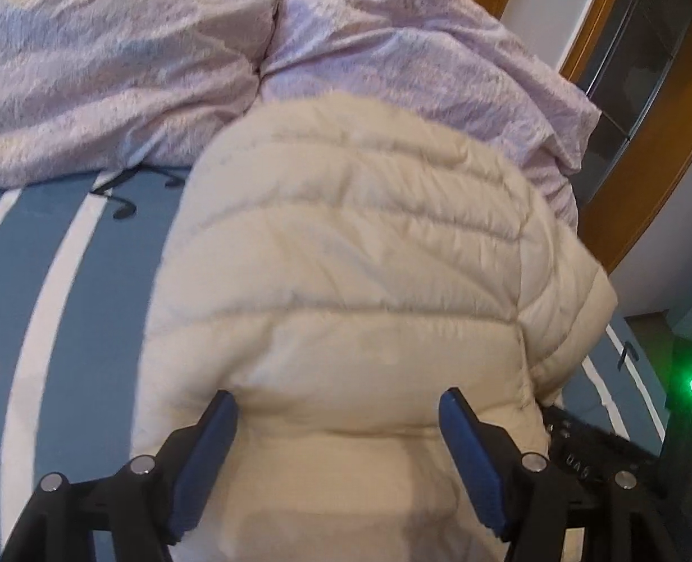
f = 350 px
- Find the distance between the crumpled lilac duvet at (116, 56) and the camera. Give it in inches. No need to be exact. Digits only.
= 9
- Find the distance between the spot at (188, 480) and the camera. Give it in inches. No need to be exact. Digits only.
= 3
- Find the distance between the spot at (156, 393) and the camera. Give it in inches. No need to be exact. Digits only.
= 4
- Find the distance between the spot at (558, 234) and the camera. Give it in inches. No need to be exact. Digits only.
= 8
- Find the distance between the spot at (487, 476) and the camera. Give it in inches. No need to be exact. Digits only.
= 3
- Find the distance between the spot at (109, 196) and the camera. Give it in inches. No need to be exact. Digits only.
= 11
